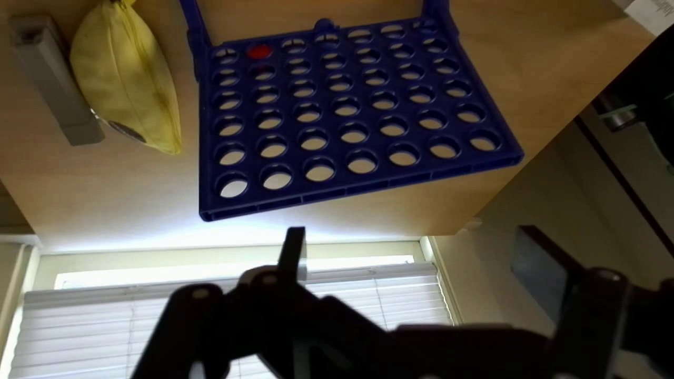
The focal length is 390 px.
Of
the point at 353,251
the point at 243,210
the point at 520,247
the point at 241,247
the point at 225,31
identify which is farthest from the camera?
the point at 353,251

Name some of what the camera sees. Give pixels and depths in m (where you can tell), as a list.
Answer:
- brown bar [59, 87]: 0.412 m
- yellow banana [126, 79]: 0.416 m
- window blinds [408, 295]
- blue rack [362, 91]: 0.349 m

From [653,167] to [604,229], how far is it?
27.1 centimetres

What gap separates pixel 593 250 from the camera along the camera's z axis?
110.0 centimetres

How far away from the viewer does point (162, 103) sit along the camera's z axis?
0.45 metres

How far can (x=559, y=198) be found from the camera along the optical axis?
1193mm

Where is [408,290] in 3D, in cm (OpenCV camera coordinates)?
(16.5, 23.0, 90.8)

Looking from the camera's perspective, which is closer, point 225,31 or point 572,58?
point 225,31

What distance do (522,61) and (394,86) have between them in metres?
0.31

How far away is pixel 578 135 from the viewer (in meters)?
1.23

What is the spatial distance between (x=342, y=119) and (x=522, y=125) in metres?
0.47

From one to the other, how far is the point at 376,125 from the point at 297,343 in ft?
0.83

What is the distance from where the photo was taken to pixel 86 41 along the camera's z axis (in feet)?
1.27

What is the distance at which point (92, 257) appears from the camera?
805 millimetres

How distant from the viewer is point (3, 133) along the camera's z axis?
49.4 centimetres

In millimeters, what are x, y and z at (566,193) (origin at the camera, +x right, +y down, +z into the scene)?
(716, 5, 1213)

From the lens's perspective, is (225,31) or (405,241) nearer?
(225,31)

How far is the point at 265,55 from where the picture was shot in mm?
384
